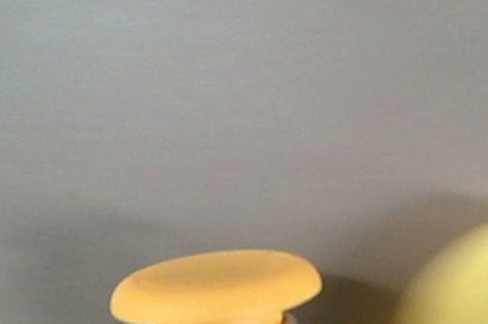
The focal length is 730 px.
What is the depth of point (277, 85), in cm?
18.7
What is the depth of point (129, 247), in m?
0.193
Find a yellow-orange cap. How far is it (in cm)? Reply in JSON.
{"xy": [217, 302], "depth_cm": 13.1}
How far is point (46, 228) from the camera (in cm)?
19.1
